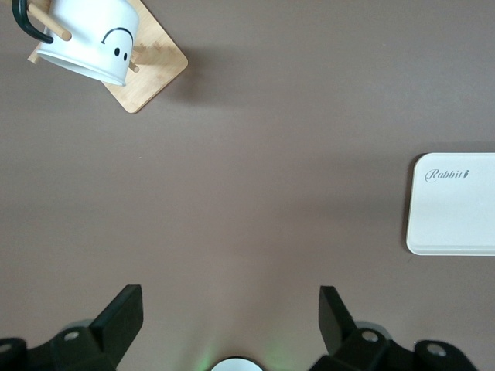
From the tips of the fingers, how far forward along the approach axis is the black handle at x=21, y=13, in millimetres? No need to be exact. -> 145
How far should you strafe to line up with the black handle at x=21, y=13, in millimetres? No need to be exact. -> left: 212
